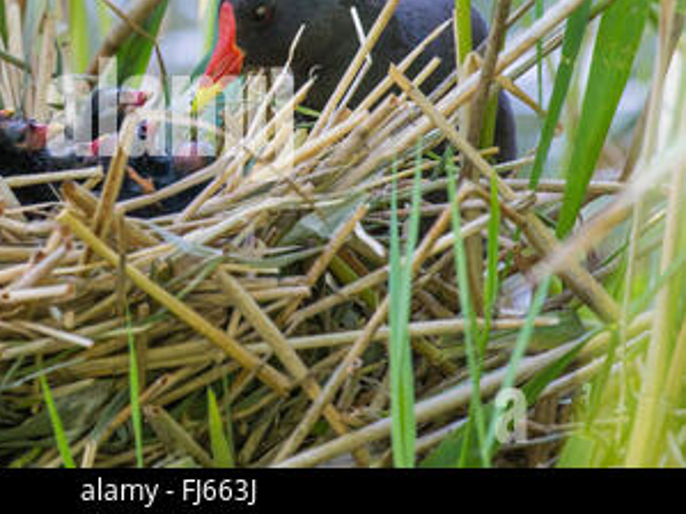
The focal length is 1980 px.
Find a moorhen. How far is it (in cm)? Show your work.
Location: (333, 30)
Endpoints: (221, 12), (508, 97)
Apparent size = sqrt((508 - 221)**2 + (97 - 12)**2) = 299 px
Real size ~ 14.3 cm
Distance from the camera = focal length * real size / apparent size = 1980 * 14.3 / 299 = 94.7 cm
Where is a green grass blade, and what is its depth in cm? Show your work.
Location: (400, 340)
Endpoints: (402, 466), (418, 159)
Apparent size = sqrt((418 - 402)**2 + (466 - 159)**2) = 307 px
Real size ~ 10.1 cm
Distance from the camera = focal length * real size / apparent size = 1980 * 10.1 / 307 = 65.1 cm
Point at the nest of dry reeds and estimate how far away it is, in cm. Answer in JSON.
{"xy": [182, 285], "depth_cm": 70.1}
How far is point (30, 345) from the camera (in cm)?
69.2
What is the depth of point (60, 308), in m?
0.705
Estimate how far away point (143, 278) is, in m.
0.687
